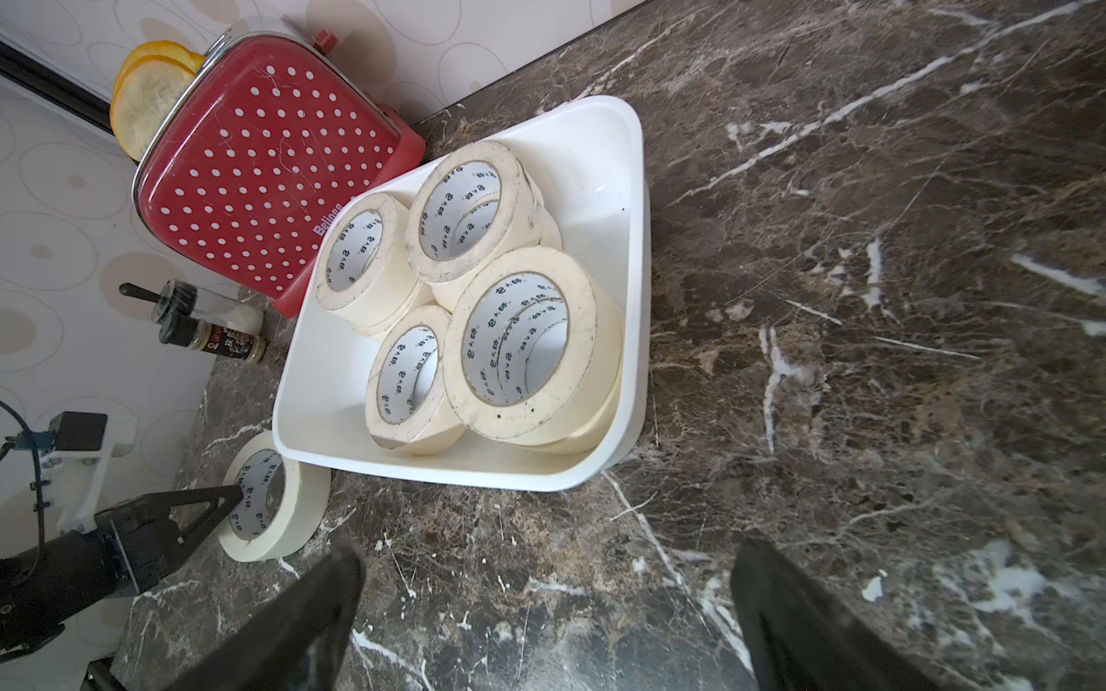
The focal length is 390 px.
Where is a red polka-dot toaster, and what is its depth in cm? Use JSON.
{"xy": [274, 142], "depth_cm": 39.2}
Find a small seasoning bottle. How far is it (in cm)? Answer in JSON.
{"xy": [186, 332], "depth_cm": 49.5}
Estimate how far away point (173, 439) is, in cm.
65.2
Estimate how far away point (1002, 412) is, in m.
0.18
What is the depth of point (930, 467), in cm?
18.5
